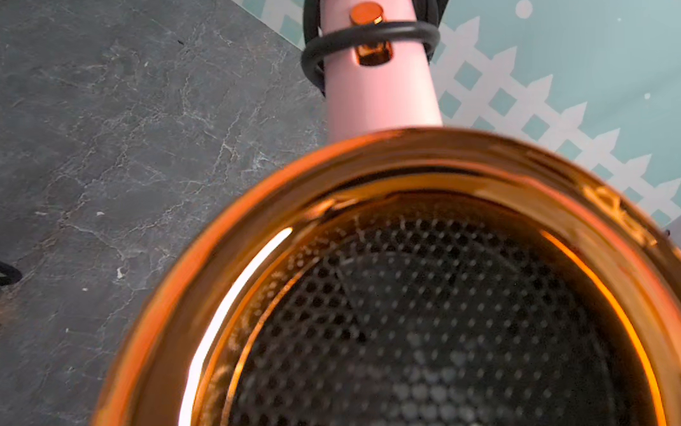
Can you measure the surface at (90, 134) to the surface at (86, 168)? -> 34 millimeters
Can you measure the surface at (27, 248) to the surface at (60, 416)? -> 101 millimeters
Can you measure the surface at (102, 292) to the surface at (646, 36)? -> 596 millimeters
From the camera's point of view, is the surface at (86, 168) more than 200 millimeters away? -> yes
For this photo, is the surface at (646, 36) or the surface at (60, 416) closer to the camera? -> the surface at (60, 416)
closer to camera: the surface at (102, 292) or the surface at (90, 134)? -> the surface at (102, 292)
